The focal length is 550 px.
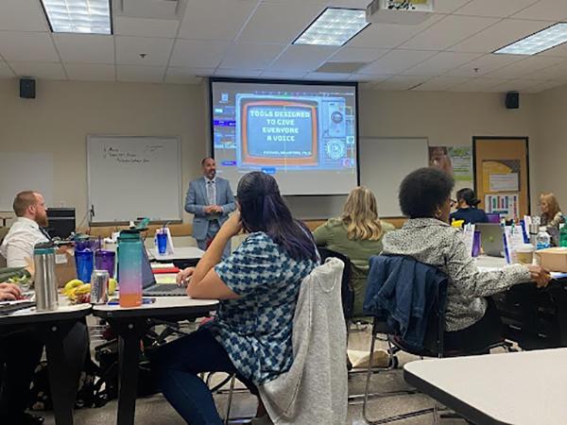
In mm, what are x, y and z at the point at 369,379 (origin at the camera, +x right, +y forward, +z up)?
(414, 2668, -808)

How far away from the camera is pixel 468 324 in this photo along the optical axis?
7.71ft

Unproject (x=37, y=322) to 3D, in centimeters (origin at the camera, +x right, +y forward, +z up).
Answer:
(-80, 179, -36)

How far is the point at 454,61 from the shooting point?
587 cm

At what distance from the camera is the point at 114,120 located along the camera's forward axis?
20.8 feet

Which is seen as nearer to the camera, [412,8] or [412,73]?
[412,8]

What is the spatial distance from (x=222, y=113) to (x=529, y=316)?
4.24 m

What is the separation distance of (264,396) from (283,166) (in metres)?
4.71

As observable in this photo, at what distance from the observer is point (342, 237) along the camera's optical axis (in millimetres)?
3287

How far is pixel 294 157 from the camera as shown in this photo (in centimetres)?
649

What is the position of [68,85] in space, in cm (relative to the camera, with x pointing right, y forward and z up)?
(-242, 619, 143)

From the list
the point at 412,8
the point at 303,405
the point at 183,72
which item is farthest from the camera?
the point at 183,72

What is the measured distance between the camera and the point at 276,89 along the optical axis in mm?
6418

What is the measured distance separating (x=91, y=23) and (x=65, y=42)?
0.55 metres

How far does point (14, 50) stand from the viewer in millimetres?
5047

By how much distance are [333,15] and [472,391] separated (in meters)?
4.12

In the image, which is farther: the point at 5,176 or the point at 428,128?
the point at 428,128

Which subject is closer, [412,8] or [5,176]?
[412,8]

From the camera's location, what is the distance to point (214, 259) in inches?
78.5

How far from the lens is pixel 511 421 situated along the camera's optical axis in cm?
74

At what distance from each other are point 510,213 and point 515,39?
3.13 meters

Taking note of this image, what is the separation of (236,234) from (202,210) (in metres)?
3.51

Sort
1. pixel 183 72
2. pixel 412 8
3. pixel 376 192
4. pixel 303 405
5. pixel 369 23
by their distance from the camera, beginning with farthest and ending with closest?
pixel 376 192
pixel 183 72
pixel 369 23
pixel 412 8
pixel 303 405
